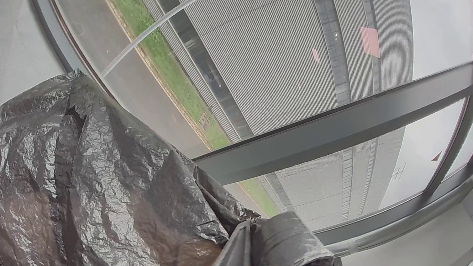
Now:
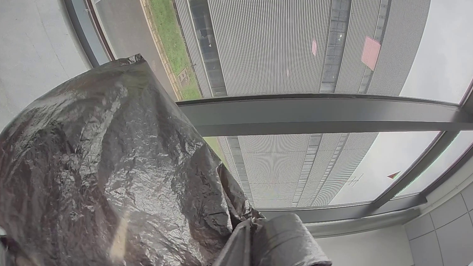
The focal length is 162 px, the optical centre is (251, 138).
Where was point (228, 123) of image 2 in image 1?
[257, 153]
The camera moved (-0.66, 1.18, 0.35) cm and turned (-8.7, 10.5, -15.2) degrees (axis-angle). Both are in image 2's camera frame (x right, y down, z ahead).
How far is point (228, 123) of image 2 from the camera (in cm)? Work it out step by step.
In image 1: (257, 153)
Lens distortion: small
With the camera's turn undone = (257, 153) rotated by (8.7, -10.5, 15.2) degrees = (227, 126)
Shift in y = 126 - 123 = 3 px, too small to triangulate
Depth by eye: about 56.5 cm
